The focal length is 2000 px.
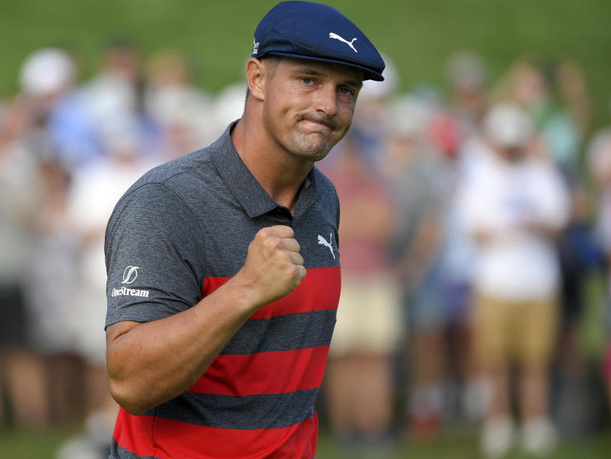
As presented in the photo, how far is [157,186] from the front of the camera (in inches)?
227

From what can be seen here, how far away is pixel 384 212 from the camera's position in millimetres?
16437

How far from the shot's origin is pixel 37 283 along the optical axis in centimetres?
1744

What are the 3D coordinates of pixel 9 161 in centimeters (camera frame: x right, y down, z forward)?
(-254, -58, 1719)

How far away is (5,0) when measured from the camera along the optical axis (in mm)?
39954

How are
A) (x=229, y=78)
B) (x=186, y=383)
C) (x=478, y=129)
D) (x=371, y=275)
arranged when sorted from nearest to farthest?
(x=186, y=383) → (x=371, y=275) → (x=478, y=129) → (x=229, y=78)

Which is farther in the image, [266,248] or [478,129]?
[478,129]

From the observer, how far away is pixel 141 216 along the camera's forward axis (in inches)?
219

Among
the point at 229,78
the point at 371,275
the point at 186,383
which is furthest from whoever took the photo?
the point at 229,78

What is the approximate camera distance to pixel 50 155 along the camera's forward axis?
58.1 feet

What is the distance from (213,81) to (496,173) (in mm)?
20101

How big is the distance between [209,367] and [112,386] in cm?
41

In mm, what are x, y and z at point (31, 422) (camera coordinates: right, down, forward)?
(-2369, 1667, 17314)

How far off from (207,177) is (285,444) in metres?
0.86

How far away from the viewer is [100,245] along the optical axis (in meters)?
16.5

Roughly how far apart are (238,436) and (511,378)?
11317 mm

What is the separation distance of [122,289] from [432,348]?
41.1 ft

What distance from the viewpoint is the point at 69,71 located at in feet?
69.3

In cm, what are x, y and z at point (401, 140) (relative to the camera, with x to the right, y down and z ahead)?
(84, -78, 1764)

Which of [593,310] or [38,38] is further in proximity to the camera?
[38,38]

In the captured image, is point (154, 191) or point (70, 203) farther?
point (70, 203)

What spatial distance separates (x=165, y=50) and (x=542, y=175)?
2121cm

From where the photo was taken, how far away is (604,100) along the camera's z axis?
36.2 meters
